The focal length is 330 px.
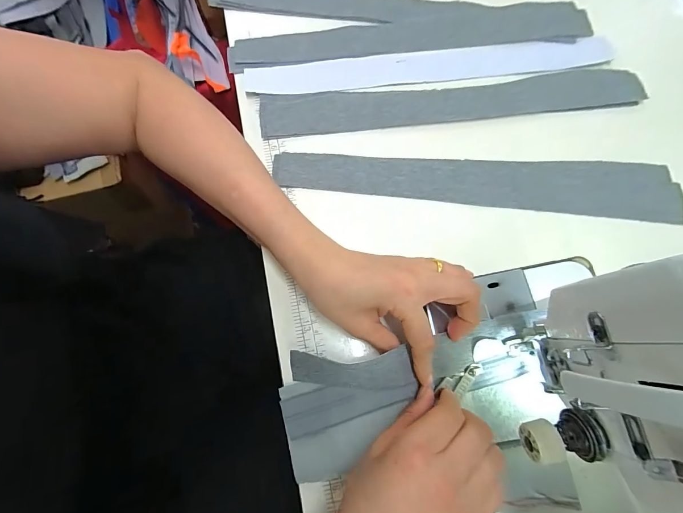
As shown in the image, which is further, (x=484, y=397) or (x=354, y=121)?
(x=354, y=121)

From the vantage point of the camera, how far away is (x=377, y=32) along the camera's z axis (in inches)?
14.60

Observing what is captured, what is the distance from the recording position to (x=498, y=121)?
0.353 meters

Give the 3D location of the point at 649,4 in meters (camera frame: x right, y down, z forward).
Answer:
(0.355, -0.290, 0.399)

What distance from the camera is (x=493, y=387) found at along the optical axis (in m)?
0.280

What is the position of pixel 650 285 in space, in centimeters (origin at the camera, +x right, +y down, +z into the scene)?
(11.9, 1.1, 13.0)

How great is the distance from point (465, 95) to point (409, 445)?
33.8 centimetres

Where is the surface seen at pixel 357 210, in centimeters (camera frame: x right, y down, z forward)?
(1.6, -4.7, 34.0)

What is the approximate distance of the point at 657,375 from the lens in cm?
13.0

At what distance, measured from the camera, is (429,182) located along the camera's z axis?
32.8 centimetres

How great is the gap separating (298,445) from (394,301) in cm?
14.5

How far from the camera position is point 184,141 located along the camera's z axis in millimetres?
261

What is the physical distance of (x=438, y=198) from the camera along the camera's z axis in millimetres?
328

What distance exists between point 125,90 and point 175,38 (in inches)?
11.89

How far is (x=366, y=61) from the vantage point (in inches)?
14.28

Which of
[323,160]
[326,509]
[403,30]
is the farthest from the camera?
[403,30]

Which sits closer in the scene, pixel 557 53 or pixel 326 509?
pixel 326 509

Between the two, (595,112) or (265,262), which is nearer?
(265,262)

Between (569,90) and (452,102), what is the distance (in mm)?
125

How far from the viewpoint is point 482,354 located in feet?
0.924

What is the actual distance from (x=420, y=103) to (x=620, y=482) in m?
0.377

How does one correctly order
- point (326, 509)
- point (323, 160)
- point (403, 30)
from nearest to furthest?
point (326, 509), point (323, 160), point (403, 30)

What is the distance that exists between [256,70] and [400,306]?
29.7 centimetres
